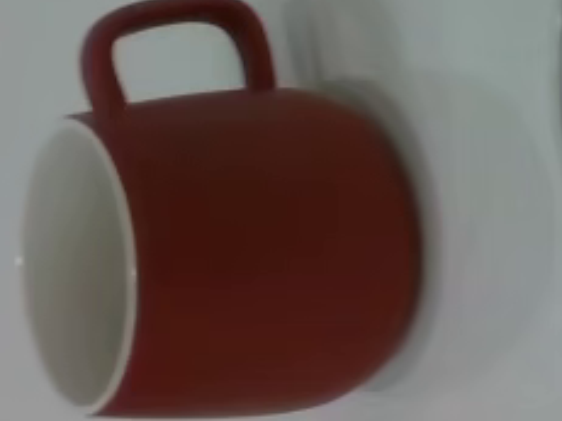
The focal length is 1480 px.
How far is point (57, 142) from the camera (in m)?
0.40
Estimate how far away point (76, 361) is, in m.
0.41
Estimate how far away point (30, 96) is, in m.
0.66
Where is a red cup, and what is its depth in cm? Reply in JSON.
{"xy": [225, 239], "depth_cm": 37.4}
